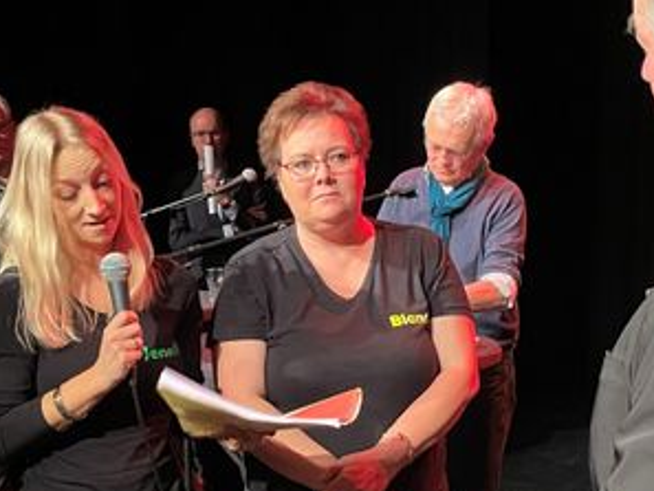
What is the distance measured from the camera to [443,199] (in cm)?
388

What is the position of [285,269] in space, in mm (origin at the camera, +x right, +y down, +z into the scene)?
(-75, 44, 2425)

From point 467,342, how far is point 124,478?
0.67 m

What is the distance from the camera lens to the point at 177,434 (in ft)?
8.14

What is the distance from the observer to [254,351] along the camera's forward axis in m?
2.39

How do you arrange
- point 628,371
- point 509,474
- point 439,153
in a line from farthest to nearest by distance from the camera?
point 509,474
point 439,153
point 628,371

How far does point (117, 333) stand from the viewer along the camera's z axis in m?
2.17

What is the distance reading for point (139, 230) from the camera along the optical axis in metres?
2.45

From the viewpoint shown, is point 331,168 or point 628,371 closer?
point 628,371

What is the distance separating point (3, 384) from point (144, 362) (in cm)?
24

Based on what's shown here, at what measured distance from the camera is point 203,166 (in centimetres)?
582

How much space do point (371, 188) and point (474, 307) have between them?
4.44 metres

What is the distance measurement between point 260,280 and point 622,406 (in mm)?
1317

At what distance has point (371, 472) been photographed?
2283 millimetres

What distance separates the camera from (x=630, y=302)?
8.22m

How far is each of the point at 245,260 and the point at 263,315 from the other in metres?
0.12

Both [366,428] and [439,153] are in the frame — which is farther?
[439,153]

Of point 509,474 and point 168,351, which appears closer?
point 168,351

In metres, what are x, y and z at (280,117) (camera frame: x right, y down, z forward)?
(-0.08, -0.23, 2.46)

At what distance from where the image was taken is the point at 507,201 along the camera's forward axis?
3838mm

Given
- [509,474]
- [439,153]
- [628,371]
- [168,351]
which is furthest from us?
[509,474]

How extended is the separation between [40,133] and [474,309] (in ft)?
5.39

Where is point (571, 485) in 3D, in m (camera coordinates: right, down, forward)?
(1.12, 1.10, 6.05)
